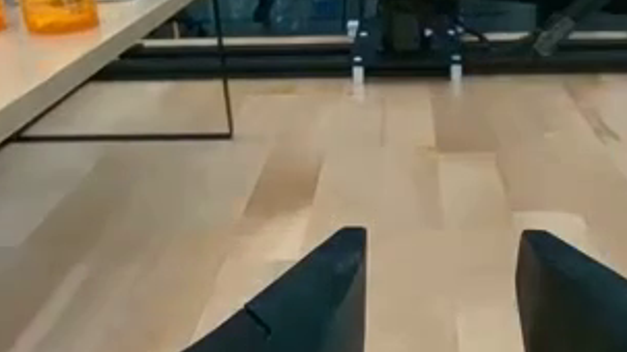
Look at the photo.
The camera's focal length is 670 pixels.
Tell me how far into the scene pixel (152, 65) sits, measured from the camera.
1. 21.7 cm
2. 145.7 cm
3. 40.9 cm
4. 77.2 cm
4. 77.2 cm
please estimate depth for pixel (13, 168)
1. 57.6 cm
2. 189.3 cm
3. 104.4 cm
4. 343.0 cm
1. 57.6 cm
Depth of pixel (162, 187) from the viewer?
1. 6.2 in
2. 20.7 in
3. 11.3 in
2. 20.7 in
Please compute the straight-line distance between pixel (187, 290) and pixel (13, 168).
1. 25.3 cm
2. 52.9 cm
1. 25.3 cm
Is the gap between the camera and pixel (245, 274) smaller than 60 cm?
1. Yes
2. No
1. Yes
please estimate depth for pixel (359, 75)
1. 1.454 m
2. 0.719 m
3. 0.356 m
2. 0.719 m
